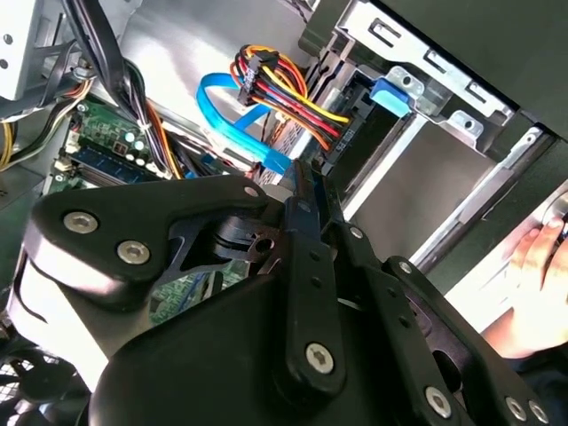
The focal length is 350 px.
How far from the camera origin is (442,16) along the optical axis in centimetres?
12.0

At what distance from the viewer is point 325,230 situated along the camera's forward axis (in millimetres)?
129

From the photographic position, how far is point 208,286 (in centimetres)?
32.9

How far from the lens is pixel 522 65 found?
128 mm

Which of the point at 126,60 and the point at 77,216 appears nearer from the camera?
the point at 77,216

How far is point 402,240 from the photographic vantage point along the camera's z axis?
231 millimetres

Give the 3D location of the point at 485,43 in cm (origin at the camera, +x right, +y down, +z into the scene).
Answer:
(7.2, -6.0, 12.5)

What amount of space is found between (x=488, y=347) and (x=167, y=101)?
0.29 metres

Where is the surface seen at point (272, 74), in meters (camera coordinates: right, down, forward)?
(-0.004, -0.057, 0.149)

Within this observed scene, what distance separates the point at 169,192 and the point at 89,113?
0.806 feet

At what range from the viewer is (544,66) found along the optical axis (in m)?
0.13

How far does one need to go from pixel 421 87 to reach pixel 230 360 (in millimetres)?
131

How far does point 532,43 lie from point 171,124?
262 mm

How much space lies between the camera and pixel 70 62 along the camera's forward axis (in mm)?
237

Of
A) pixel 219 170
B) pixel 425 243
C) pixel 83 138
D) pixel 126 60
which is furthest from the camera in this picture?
pixel 83 138

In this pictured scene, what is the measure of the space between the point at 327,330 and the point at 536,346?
50.8 centimetres

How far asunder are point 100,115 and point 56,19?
72mm

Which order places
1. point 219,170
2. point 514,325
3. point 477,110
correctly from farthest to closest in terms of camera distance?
point 514,325 → point 219,170 → point 477,110

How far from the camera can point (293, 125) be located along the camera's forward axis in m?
0.21

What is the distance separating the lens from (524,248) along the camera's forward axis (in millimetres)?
372

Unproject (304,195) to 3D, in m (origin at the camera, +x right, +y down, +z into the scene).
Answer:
(0.008, -0.005, 0.131)

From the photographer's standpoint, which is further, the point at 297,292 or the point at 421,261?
the point at 421,261

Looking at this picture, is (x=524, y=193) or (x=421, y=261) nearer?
(x=524, y=193)
